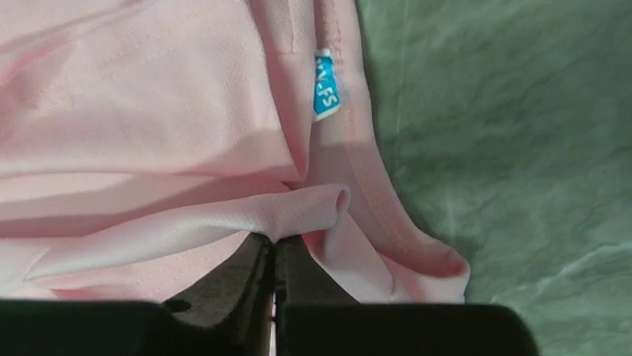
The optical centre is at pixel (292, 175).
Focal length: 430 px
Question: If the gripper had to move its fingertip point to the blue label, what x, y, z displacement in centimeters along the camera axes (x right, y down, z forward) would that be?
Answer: 1.8, -4.6, 0.8

